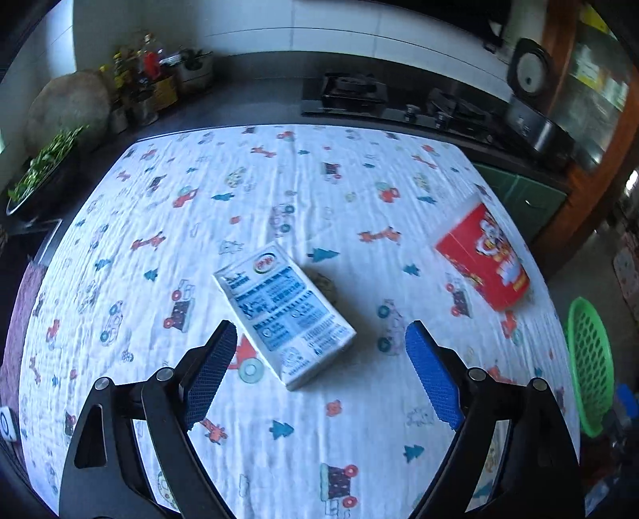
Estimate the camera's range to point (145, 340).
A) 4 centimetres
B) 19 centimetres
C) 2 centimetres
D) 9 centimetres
B
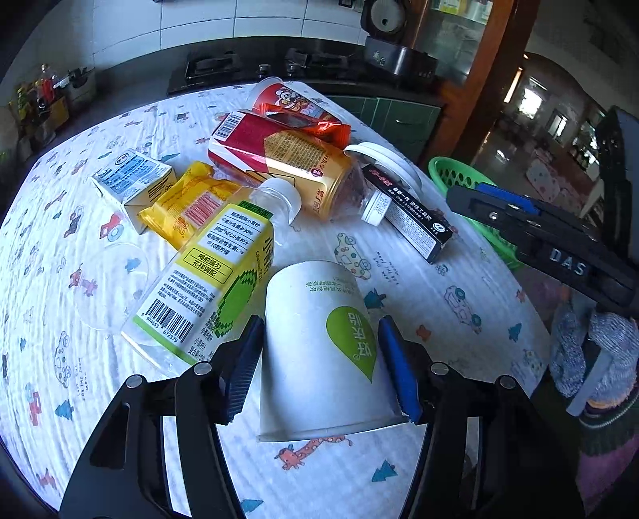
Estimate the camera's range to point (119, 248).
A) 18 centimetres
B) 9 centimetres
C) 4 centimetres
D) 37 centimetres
A
